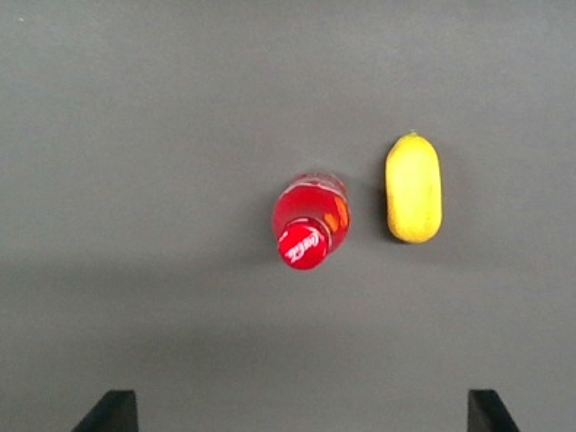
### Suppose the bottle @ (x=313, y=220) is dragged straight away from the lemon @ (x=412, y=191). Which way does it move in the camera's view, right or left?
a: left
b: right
a: left

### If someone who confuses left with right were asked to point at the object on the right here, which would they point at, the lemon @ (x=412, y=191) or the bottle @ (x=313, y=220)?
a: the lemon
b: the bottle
b: the bottle

